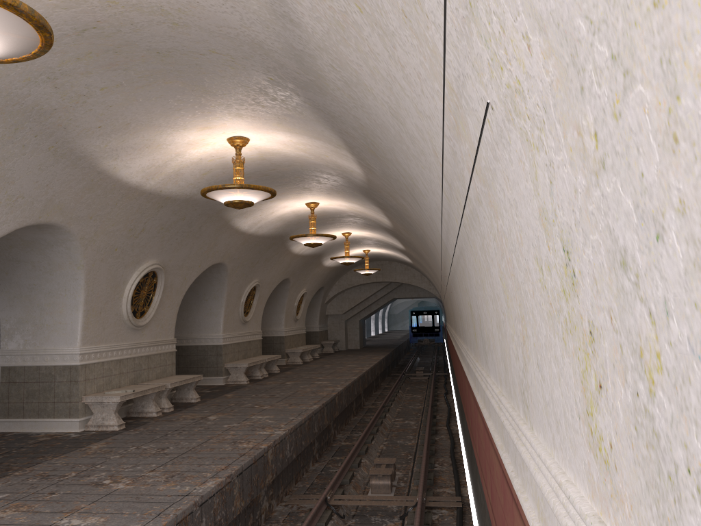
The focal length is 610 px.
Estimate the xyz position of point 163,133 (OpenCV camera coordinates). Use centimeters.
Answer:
(-233, -160, 755)

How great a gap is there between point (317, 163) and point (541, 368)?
26.3 feet

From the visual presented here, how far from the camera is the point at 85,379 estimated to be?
9139 millimetres

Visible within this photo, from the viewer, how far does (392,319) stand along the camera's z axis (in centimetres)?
6451

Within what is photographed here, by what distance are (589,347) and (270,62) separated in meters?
4.74

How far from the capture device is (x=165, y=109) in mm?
6905

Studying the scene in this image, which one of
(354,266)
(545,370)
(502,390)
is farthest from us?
(354,266)

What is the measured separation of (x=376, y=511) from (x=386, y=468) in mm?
1080

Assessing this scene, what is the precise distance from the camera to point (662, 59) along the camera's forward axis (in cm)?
48

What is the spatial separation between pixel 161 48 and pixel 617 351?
5471 mm

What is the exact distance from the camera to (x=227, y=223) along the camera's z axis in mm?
12181

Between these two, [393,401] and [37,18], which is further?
[393,401]

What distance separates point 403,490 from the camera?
9427 millimetres

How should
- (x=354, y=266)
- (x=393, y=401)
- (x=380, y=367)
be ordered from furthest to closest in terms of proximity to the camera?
(x=354, y=266), (x=380, y=367), (x=393, y=401)

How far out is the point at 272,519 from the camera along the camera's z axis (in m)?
7.89

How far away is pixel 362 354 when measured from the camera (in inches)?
990

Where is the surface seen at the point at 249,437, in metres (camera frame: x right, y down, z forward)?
(-1.35, 2.33, 8.09)

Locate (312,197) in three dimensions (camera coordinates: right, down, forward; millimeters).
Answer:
(-774, -1332, 12373)

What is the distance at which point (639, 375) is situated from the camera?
27.4 inches

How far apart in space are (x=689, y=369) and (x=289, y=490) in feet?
30.4

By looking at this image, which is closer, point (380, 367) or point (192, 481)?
point (192, 481)

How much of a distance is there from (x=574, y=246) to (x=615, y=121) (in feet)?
1.03

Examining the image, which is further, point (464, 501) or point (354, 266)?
point (354, 266)
